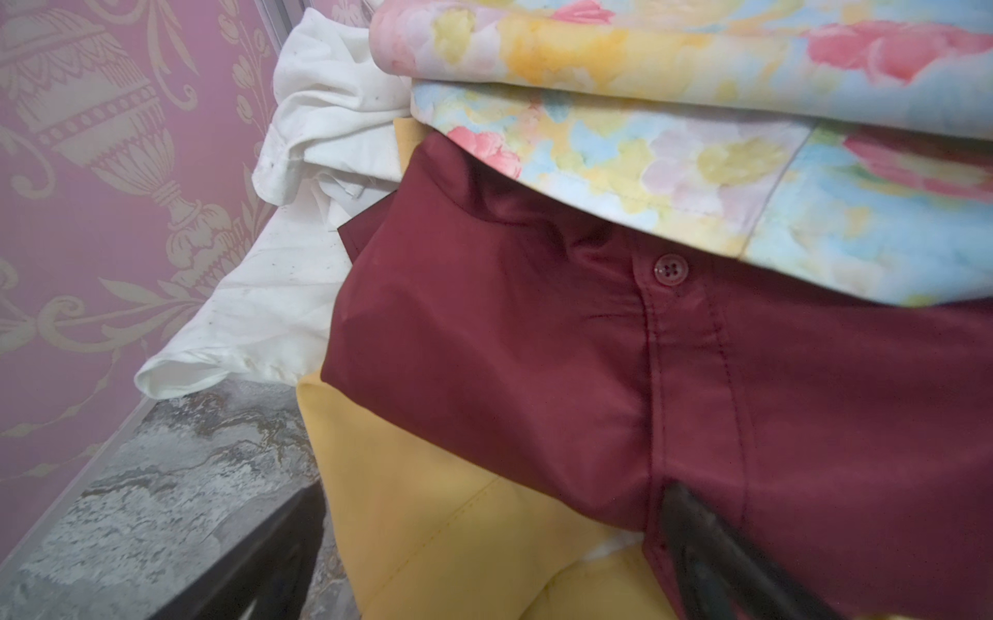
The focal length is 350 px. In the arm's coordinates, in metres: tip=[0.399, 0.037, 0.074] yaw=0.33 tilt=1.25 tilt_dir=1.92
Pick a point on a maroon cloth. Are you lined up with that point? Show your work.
Maroon cloth: pixel (515, 339)
Where the gripper would land if it went straight down: (496, 541)
Gap right in the picture ≈ 0.009 m
Gap up in the picture ≈ 0.039 m
Picture right, in the arm's axes = (cos(yaw), sin(yaw)) = (cos(0.33), sin(0.33)) = (0.946, 0.324)
Picture up, in the arm's axes = (-sin(yaw), cos(yaw)) = (-0.324, 0.946)
Move = gap right × picture right + gap up × picture up = 0.009 × (0.946, 0.324) + 0.039 × (-0.324, 0.946) = (-0.004, 0.040) m
New position = tip + move = (0.399, 0.037) + (-0.004, 0.040) = (0.395, 0.077) m
Length of the move = √((-0.004)² + 0.040²) = 0.040 m
Lined up (within 0.02 m)? 0.040 ≥ 0.02, so no
